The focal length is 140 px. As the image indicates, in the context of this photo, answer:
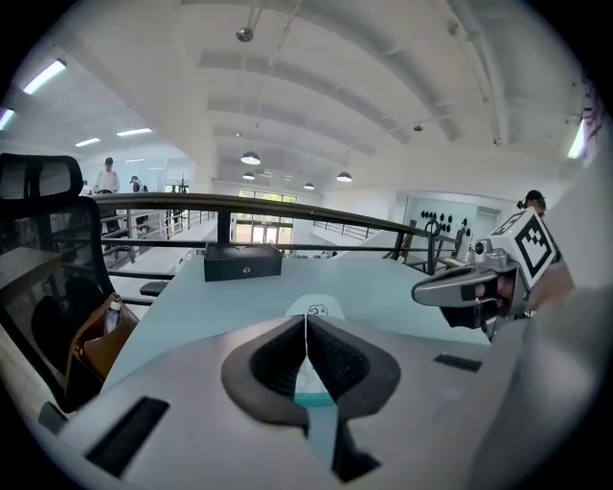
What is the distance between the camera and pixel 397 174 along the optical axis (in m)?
4.444

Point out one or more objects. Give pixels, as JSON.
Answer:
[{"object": "pouch", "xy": [312, 308]}]

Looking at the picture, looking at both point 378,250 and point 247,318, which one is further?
point 378,250

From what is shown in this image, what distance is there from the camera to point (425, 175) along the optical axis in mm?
3639

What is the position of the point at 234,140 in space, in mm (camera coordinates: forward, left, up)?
(4110, 2514, 3709)

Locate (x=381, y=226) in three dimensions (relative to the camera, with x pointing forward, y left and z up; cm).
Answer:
(104.0, -58.4, 15.0)

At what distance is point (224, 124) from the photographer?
3376mm

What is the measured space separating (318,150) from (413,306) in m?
5.944

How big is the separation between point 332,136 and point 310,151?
1046 mm

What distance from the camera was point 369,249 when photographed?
1.090 m

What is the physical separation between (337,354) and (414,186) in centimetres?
579.8

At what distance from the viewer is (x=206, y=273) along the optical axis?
365mm

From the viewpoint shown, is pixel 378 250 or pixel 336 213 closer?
pixel 336 213

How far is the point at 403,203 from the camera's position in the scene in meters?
5.015

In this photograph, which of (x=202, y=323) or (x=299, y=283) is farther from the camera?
(x=299, y=283)

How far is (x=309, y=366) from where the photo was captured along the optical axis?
0.195m

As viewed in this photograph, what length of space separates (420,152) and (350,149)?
2494mm

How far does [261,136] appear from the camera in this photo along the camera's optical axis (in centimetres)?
410.1
